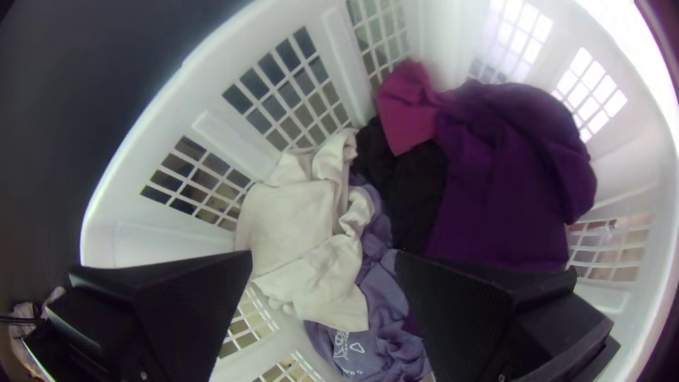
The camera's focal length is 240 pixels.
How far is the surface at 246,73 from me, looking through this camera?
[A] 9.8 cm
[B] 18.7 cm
[B]
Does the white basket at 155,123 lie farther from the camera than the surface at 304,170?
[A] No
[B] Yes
[A]
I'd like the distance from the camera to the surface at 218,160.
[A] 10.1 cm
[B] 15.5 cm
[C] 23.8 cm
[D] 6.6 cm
[C]
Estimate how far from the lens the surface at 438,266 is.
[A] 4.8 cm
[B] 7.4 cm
[B]
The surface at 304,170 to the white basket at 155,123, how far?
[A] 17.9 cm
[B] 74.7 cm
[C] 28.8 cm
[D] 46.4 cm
[A]
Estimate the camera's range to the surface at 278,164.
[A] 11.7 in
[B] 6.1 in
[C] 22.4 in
[A]
